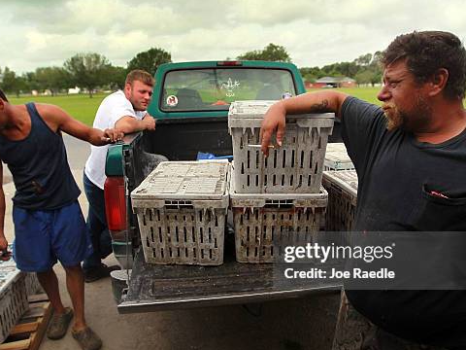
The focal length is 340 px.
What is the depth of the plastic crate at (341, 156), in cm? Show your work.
Endpoints: (324, 166), (354, 166)
True span ≈ 23.4 cm
Apparent span = 354 − 324 = 30 px
Depth = focal length × true span / apparent span = 340 × 23.4 / 30 = 265.2 cm
